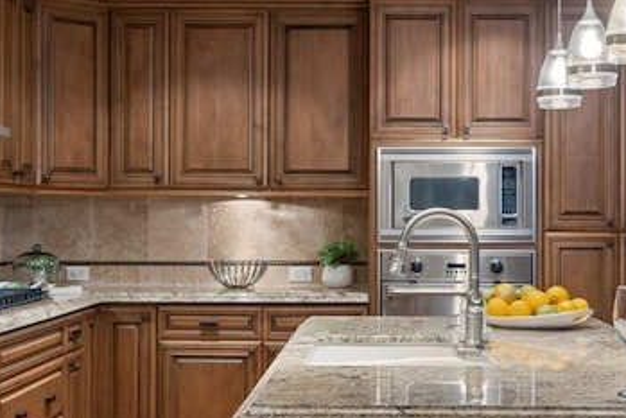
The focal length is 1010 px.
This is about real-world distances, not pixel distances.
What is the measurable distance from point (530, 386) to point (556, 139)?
2.94m

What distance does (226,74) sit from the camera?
5154 millimetres

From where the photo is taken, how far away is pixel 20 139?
4.79 m

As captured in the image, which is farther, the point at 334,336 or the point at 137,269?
the point at 137,269

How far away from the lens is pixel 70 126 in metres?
5.09

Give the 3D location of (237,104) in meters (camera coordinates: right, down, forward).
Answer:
(-0.38, -0.52, 5.15)

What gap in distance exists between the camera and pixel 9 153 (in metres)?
4.65

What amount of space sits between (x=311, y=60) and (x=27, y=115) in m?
1.40

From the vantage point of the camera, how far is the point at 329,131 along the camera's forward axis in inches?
202

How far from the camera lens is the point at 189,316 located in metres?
4.83

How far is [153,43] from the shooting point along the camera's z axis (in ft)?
17.0

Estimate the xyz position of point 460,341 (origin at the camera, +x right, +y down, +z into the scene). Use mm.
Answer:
(406, 366, 2777)

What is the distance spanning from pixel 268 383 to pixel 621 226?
3098mm

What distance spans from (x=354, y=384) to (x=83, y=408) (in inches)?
110

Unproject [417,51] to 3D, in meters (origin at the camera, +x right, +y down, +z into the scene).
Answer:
(0.50, -0.76, 4.91)

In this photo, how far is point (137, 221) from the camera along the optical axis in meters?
5.54

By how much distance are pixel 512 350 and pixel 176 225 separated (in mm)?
3169

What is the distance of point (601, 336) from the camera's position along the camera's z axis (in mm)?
2933

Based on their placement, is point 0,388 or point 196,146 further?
point 196,146

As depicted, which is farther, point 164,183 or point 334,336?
point 164,183

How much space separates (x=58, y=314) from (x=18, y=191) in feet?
2.82
